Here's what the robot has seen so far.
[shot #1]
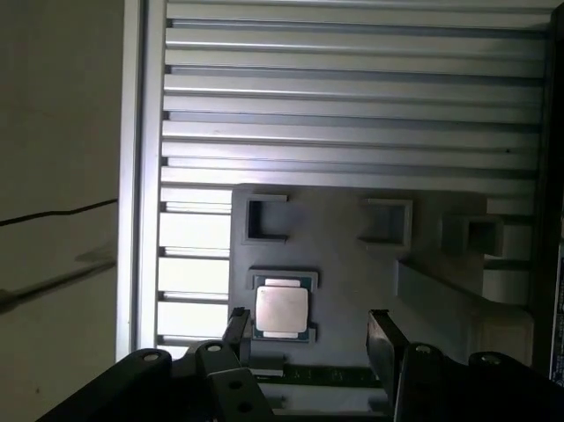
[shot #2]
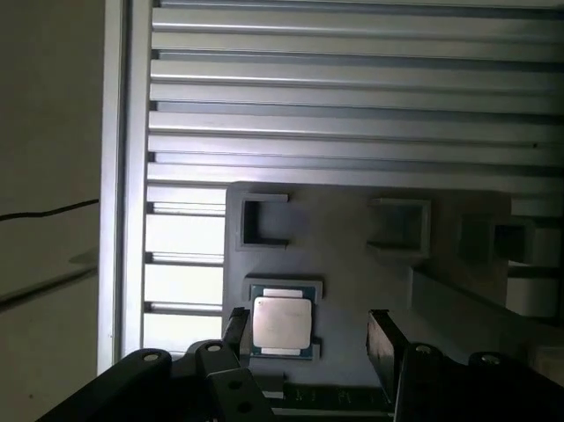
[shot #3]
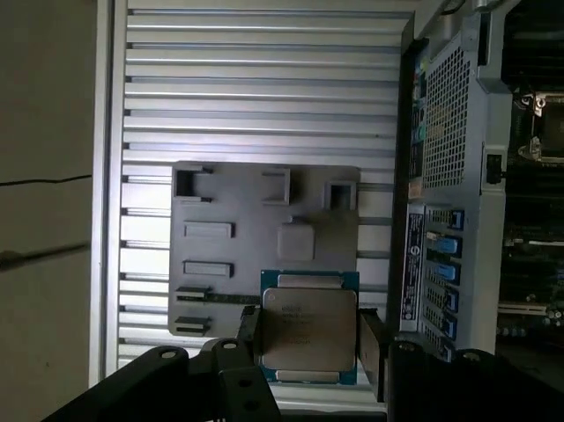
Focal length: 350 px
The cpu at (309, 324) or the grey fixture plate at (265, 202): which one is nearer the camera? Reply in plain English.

It's the cpu.

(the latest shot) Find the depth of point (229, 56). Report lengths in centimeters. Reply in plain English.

Depth: 40.8 centimetres.

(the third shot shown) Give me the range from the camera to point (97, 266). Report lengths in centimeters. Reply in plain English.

The depth is 42.1 centimetres.

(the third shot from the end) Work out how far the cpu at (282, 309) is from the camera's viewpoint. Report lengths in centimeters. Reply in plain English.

About 28.4 centimetres from the camera.

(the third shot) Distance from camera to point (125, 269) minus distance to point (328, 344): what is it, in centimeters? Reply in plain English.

Point (125, 269) is 26.5 centimetres farther back.

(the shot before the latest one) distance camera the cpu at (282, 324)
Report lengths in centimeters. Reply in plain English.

Somewhere near 25.2 centimetres.

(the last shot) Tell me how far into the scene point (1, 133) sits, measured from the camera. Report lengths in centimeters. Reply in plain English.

I'd say 128.7 centimetres.

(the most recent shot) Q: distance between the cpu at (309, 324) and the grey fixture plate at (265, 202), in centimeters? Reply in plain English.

approx 22.5 centimetres

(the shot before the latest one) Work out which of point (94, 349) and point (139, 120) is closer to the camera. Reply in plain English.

It looks like point (139, 120) is nearer.

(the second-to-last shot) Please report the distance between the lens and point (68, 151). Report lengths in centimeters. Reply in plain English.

Depth: 111.2 centimetres.

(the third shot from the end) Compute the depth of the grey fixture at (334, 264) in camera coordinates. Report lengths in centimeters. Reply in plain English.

Roughly 29.7 centimetres.

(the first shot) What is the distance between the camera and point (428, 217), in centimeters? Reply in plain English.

Close to 29.5 centimetres.

